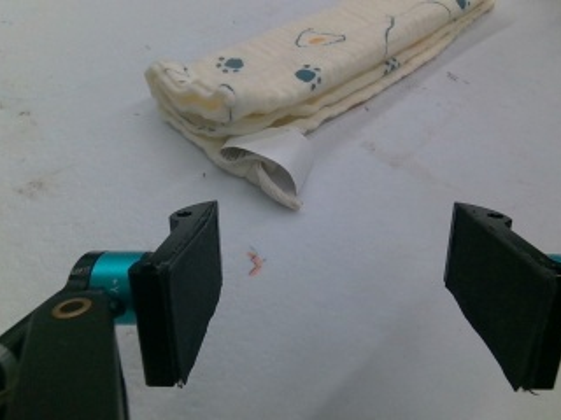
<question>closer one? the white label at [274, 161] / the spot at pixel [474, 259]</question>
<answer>the spot at pixel [474, 259]</answer>
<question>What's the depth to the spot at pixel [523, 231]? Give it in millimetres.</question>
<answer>Approximately 177 millimetres.</answer>
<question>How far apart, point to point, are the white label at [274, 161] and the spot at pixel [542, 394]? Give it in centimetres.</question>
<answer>Close to 13.9 centimetres.</answer>
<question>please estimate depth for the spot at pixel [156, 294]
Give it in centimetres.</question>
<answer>Roughly 6.9 centimetres from the viewpoint.</answer>
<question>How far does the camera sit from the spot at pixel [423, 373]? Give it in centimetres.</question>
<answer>The camera is 13.6 centimetres from the spot at pixel [423, 373].</answer>
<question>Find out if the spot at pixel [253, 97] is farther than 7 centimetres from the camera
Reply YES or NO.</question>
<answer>YES</answer>
